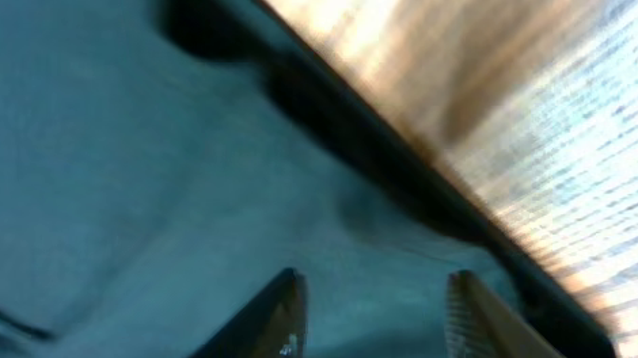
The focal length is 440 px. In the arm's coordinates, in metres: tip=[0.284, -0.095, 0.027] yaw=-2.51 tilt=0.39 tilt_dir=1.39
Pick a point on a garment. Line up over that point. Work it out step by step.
Garment: at (141, 189)
Spot straight below the gripper: (411, 179)
Offset right in the image: about -0.103 m
Offset up in the image: about -0.035 m
Image right, in the arm's axes = (cos(yaw), sin(yaw)) = (cos(-2.51), sin(-2.51)) = (-0.807, -0.590)
Image up, in the arm's axes = (-sin(yaw), cos(yaw)) = (0.590, -0.807)
Move = offset right * image right + offset up * image up = -0.103 * (-0.807, -0.590) + (-0.035) * (0.590, -0.807) = (0.062, 0.089) m
New position = tip + move = (0.284, -0.095) + (0.062, 0.089) = (0.346, -0.006) m
Distance to move = sqrt(0.062^2 + 0.089^2) = 0.108 m
Lined up before the move (within 0.02 m)? 0.108 >= 0.02, so no
